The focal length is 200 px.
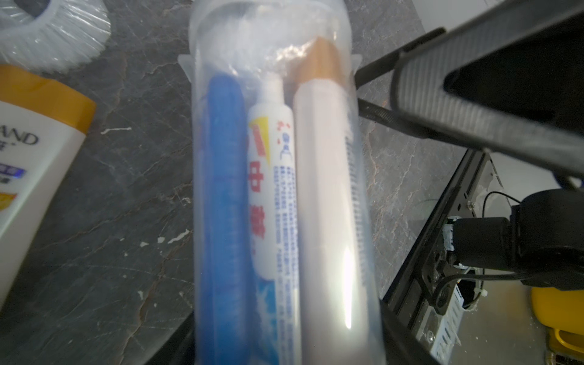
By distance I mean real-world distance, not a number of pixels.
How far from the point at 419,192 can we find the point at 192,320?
31.8cm

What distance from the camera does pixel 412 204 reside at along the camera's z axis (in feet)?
0.92

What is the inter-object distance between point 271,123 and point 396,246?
0.24 meters

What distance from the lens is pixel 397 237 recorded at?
25.3cm

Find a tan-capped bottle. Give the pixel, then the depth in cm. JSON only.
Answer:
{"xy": [325, 189], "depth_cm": 6.4}

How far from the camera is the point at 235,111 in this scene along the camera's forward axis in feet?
0.23

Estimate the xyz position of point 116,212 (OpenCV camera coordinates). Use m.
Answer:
(-0.103, 0.016, 0.121)

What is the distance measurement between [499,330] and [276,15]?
1.751 feet

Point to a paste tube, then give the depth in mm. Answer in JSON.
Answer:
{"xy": [274, 142], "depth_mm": 65}

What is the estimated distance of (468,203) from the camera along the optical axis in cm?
35.2

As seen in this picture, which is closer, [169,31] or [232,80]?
[232,80]

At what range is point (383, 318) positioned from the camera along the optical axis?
0.239 ft

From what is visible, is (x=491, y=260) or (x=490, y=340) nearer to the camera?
(x=491, y=260)

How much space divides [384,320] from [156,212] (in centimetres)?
13.7

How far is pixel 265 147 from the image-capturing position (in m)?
0.06

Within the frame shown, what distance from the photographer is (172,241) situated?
0.438 feet

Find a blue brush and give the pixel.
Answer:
(224, 189)

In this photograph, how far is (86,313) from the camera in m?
0.11

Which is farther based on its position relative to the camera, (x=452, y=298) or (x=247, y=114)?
(x=452, y=298)

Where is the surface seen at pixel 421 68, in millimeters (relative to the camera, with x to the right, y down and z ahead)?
(41, -33, 63)
